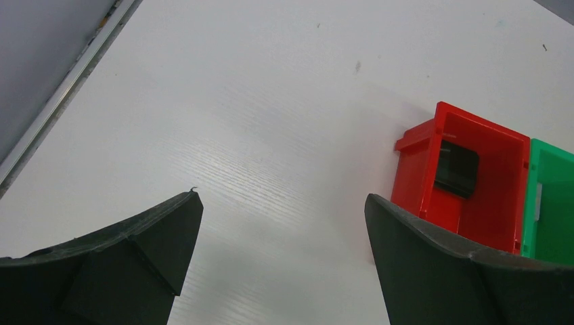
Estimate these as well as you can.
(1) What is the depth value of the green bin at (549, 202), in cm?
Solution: approximately 39.0 cm
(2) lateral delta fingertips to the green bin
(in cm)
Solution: 35.0 cm to the right
